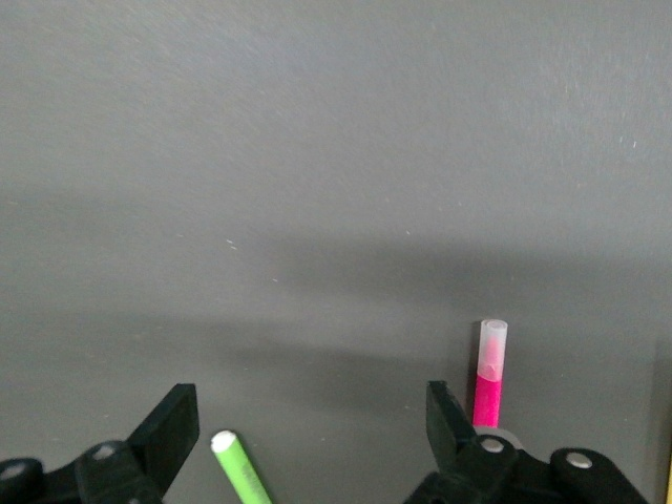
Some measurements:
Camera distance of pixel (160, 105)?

21.0 cm.

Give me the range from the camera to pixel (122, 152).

21.5 cm.

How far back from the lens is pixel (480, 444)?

10.7 cm.

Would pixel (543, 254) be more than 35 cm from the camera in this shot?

No.

